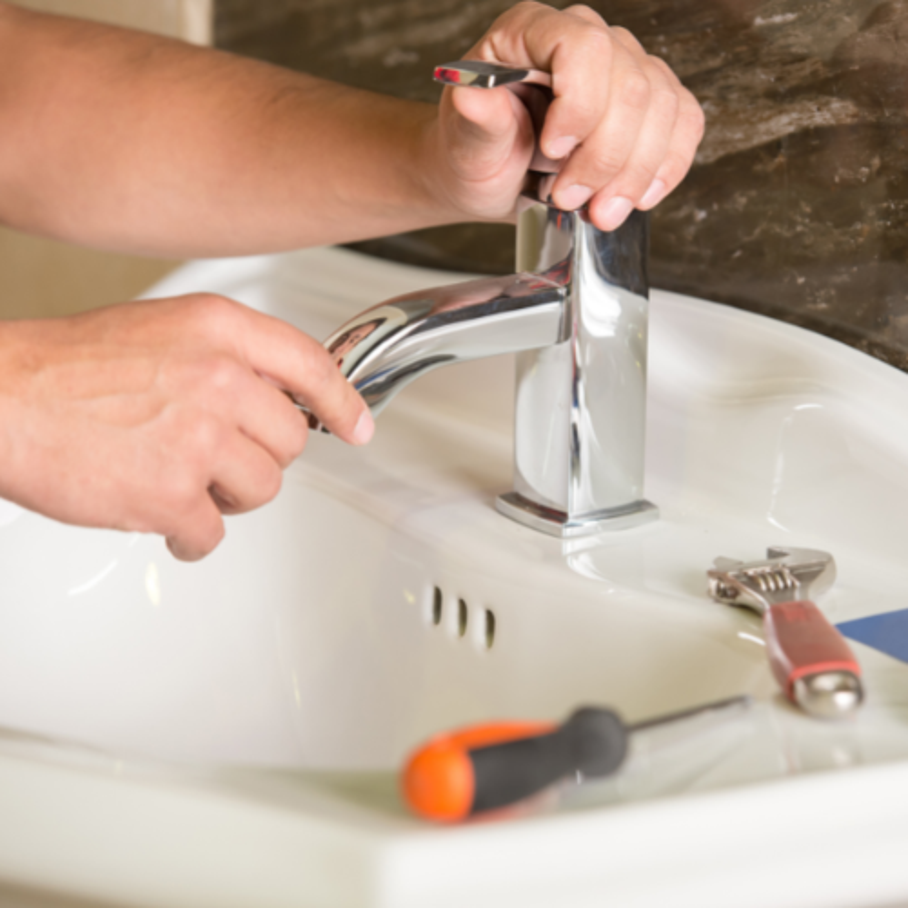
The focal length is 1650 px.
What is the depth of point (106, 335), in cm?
95.1
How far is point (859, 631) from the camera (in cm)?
102.2
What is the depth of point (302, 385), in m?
0.981
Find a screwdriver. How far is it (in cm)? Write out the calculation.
Location: (522, 758)
Endpoints: (402, 787), (747, 700)
Apparent size = sqrt((747 - 402)^2 + (787 - 700)^2) = 356 px
True size ≈ 16.0 cm
Depth = focal length * true size / apparent size = 1650 * 16.0 / 356 = 74.2 cm
